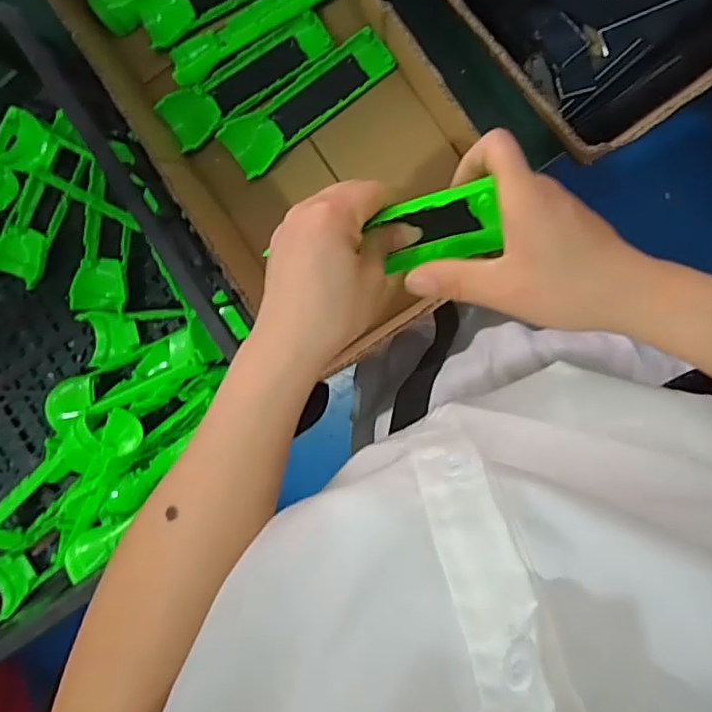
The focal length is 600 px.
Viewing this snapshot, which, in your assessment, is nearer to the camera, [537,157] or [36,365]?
[537,157]

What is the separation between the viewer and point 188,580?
0.300 metres

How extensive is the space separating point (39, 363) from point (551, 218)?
52.1 centimetres

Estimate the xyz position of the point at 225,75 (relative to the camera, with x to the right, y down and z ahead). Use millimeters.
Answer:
(-116, -253, 502)

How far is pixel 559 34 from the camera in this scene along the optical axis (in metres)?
0.441

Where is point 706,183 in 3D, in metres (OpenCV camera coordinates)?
(0.681, -0.337, 1.091)

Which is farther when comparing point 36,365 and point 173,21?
point 36,365

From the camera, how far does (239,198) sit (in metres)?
0.525

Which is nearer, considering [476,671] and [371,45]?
[476,671]

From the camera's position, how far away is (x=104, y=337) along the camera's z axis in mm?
575

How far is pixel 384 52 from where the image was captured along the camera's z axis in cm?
48.1

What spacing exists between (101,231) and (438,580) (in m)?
0.466

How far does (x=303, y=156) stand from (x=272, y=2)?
14.2 cm

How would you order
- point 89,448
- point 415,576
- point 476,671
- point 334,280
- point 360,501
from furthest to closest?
point 89,448 → point 334,280 → point 360,501 → point 415,576 → point 476,671

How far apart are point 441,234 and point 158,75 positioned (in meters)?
0.346

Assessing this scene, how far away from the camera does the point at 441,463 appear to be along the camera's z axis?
0.252m

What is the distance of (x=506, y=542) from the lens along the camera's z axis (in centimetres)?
22.1

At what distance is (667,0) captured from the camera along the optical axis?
43.3 centimetres

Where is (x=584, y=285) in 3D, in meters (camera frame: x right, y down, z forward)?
(0.109, -0.035, 0.279)

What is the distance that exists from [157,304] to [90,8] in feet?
0.902

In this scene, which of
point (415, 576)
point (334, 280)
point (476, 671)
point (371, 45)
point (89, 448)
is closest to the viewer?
point (476, 671)

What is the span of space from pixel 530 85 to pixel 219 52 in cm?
26.8

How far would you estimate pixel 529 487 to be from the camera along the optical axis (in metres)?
0.232
